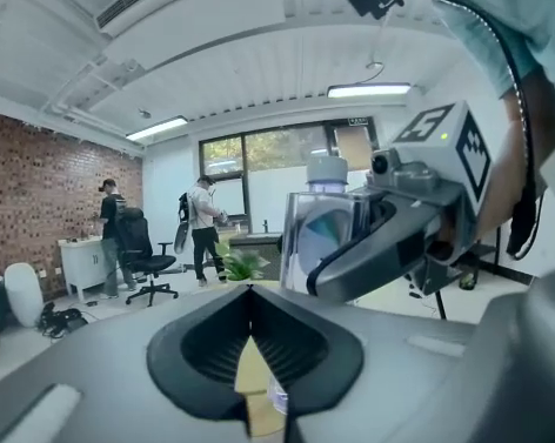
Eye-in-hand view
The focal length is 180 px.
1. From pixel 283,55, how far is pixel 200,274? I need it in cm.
325.9 centimetres
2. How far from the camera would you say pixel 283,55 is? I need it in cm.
168.5 centimetres
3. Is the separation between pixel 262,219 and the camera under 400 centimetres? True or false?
true
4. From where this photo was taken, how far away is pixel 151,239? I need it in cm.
329.0 centimetres
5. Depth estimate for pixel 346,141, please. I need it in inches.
122.5 inches
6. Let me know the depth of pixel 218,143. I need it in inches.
130.7 inches
